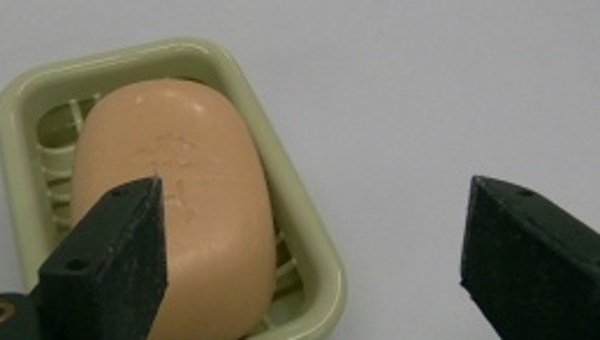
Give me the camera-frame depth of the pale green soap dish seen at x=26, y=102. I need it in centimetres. 16.0 cm
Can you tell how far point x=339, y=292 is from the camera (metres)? 0.140 m
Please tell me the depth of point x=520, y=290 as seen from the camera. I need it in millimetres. 81 mm
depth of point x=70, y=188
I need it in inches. 5.8 in
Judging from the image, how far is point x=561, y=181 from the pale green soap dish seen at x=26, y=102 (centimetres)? 20.9 cm
